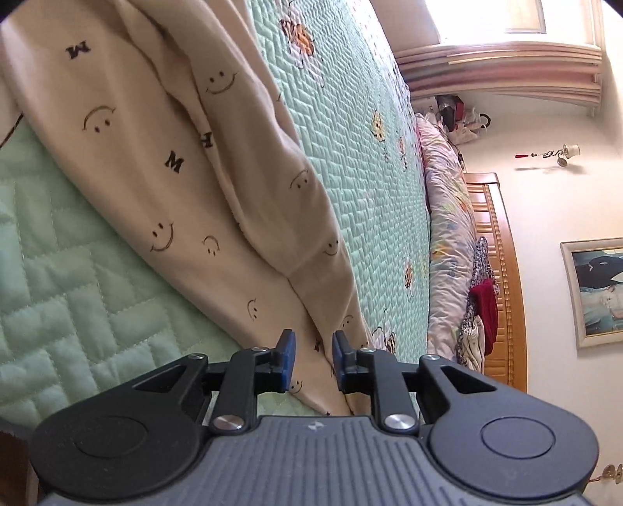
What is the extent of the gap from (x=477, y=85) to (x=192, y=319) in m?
2.757

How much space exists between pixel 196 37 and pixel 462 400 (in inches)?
7.44

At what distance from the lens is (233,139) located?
14.0cm

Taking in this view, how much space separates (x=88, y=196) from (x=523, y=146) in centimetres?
285.1

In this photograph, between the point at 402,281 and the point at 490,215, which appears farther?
the point at 490,215

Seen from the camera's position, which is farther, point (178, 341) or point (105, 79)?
point (178, 341)

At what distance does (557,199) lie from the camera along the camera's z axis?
1.596 metres

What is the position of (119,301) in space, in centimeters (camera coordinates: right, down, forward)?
(-7.9, 1.3, 9.8)

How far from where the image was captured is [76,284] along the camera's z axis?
81mm

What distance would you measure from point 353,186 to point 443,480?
351 mm

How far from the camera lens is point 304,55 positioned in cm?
26.2

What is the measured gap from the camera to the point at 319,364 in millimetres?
219

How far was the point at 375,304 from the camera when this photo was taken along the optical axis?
15.72 inches

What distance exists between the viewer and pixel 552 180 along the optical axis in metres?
1.667

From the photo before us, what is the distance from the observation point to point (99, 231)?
91mm

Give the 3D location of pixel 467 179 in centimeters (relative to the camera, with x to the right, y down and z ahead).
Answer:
(113.3, -67.9, 189.2)

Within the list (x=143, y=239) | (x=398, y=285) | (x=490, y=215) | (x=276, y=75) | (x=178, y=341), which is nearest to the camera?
(x=143, y=239)

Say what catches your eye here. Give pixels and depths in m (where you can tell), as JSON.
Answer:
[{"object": "cream garment", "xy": [163, 164], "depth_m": 0.109}, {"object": "smiley-print garment", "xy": [187, 164], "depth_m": 0.121}, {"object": "green quilt", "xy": [58, 272]}]
